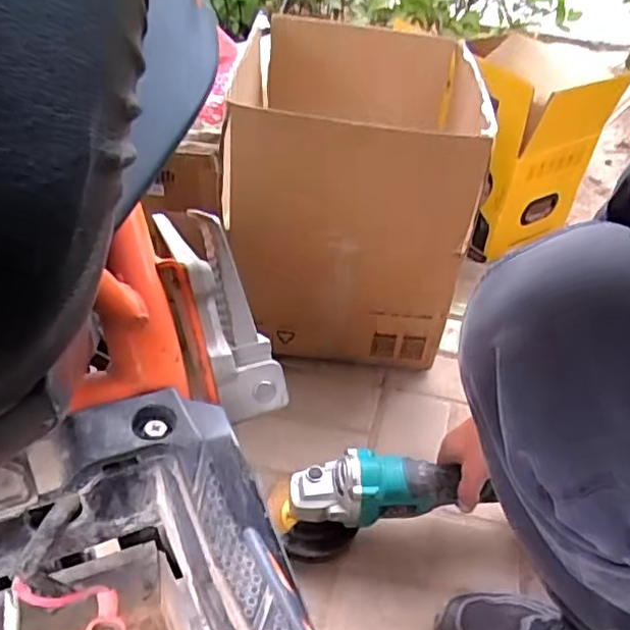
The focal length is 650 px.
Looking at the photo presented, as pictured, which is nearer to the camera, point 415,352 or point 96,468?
point 96,468

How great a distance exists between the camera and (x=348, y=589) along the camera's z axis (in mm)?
651

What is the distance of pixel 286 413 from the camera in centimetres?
85.9

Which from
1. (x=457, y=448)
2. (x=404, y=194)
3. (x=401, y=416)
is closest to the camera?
(x=457, y=448)

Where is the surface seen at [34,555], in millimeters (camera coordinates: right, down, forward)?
(-121, 104, 276)

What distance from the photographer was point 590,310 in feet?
1.069

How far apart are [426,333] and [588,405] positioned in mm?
566

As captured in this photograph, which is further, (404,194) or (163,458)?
(404,194)

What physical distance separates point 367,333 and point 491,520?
0.301 meters

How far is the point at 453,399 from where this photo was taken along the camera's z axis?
35.38 inches

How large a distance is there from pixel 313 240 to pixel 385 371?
224 mm

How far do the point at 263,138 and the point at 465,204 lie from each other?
0.243m

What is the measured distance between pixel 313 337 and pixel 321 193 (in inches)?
8.67

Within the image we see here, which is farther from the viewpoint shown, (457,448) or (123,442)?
(457,448)

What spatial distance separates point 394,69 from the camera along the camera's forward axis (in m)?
1.132

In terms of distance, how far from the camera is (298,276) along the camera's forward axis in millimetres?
852

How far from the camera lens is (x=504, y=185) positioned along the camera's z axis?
1148mm

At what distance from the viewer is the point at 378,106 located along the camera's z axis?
3.866 ft

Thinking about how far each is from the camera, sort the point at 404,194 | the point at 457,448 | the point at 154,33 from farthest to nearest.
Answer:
the point at 404,194, the point at 457,448, the point at 154,33

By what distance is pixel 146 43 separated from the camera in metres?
0.183

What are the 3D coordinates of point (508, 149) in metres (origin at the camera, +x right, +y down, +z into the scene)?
(0.320, -0.271, 1.094)

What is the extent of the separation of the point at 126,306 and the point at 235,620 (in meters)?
0.150

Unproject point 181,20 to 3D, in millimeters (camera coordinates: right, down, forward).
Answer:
(-37, -82, 195)
